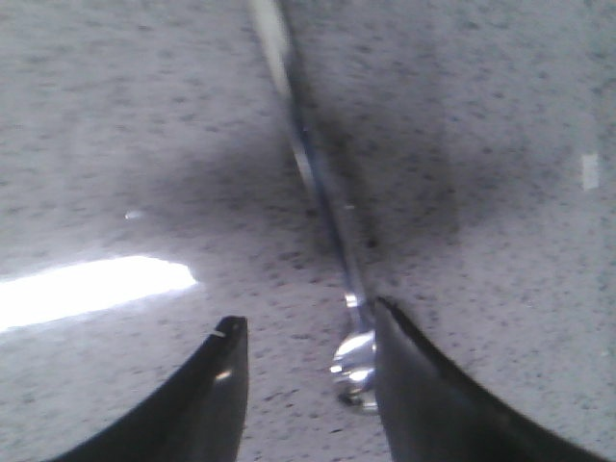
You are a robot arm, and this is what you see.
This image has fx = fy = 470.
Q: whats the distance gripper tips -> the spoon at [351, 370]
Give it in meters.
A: Looks like 0.08 m.
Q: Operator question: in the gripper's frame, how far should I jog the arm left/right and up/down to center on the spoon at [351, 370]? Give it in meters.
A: Move 0.02 m to the right and 0.05 m down.
